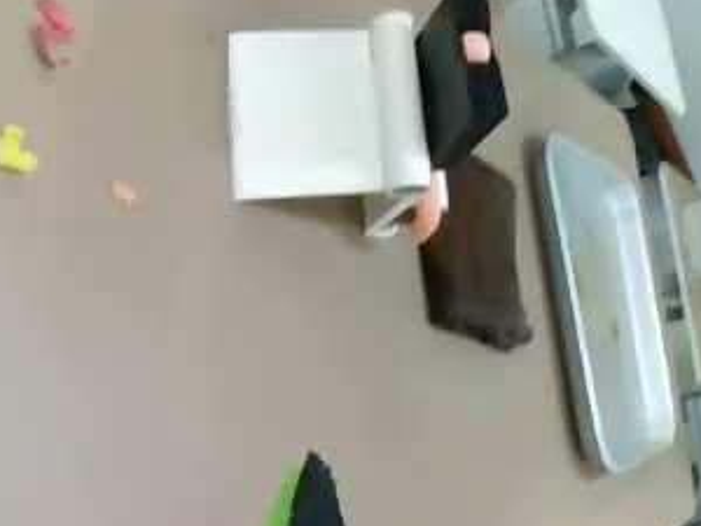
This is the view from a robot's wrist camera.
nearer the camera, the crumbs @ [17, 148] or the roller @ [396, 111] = the crumbs
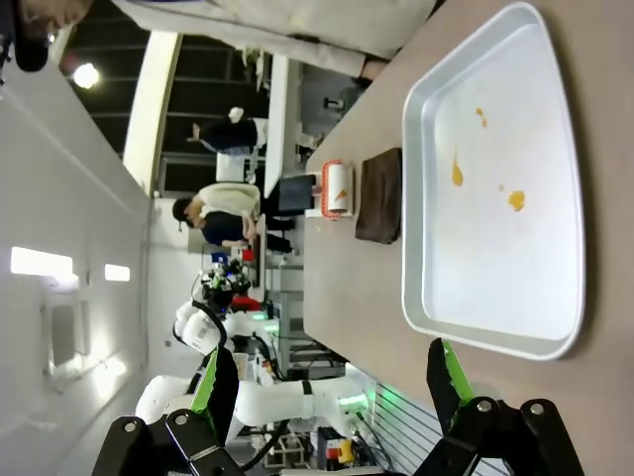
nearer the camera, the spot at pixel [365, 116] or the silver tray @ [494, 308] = the silver tray @ [494, 308]
